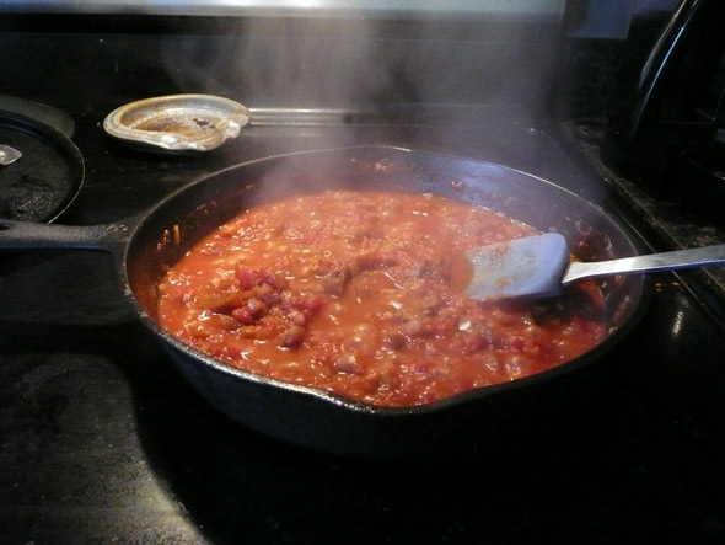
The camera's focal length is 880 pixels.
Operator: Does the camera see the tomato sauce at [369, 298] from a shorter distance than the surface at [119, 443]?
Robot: No.
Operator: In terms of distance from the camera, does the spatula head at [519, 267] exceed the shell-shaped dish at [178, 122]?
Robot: No.
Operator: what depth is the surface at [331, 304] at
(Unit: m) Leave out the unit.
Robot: 0.558
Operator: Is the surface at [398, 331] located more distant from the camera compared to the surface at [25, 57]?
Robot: No.
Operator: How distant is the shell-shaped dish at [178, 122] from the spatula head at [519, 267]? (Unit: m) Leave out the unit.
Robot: 0.373
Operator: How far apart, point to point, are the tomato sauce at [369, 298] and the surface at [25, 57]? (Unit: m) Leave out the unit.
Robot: 0.452
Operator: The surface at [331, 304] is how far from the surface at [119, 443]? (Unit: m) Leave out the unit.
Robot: 0.157
